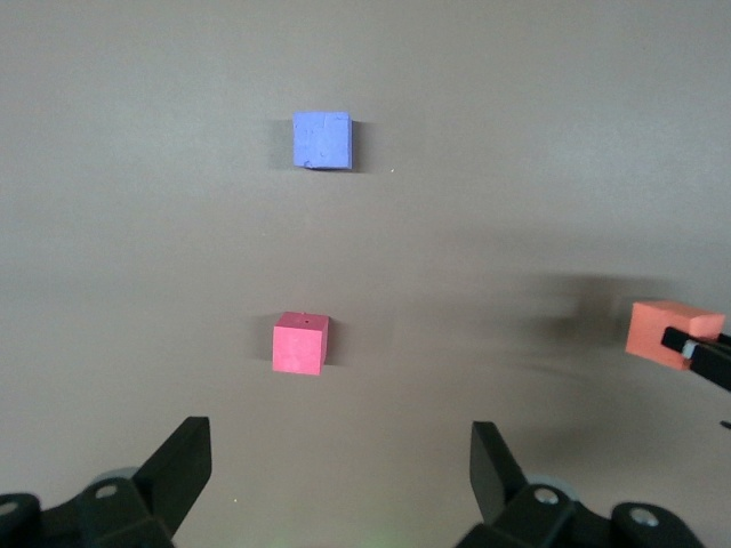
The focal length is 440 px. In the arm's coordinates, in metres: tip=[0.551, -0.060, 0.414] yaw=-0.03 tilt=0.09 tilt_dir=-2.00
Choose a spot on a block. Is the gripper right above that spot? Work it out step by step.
Block: pixel (300, 333)
Going straight down, the gripper lands at: (372, 271)
Offset right in the picture ≈ -0.087 m
Offset up in the picture ≈ -0.067 m
Picture right, in the arm's axes = (cos(yaw), sin(yaw)) = (cos(-0.03), sin(-0.03)) = (1.000, -0.030)
Picture up, in the arm's axes = (-sin(yaw), cos(yaw)) = (0.030, 1.000)
Move = offset right × picture right + offset up × picture up = -0.087 × (1.000, -0.030) + (-0.067) × (0.030, 1.000) = (-0.089, -0.064) m
Target = tip + move = (0.551, -0.060) + (-0.089, -0.064) = (0.462, -0.124) m
Distance to move = √((-0.089)² + (-0.064)²) = 0.110 m
Lined up (within 0.02 m)? 0.110 ≥ 0.02, so no
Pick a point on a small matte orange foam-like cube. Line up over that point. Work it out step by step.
Small matte orange foam-like cube: pixel (653, 316)
Going straight down, the gripper lands at: (372, 271)
Offset right in the picture ≈ 0.307 m
Offset up in the picture ≈ -0.040 m
Picture right, in the arm's axes = (cos(yaw), sin(yaw)) = (cos(-0.03), sin(-0.03)) = (1.000, -0.030)
Picture up, in the arm's axes = (-sin(yaw), cos(yaw)) = (0.030, 1.000)
Move = offset right × picture right + offset up × picture up = 0.307 × (1.000, -0.030) + (-0.040) × (0.030, 1.000) = (0.306, -0.049) m
Target = tip + move = (0.551, -0.060) + (0.306, -0.049) = (0.857, -0.109) m
Distance to move = √(0.306² + (-0.049)²) = 0.310 m
Lined up to begin with (within 0.02 m)? 0.310 ≥ 0.02, so no
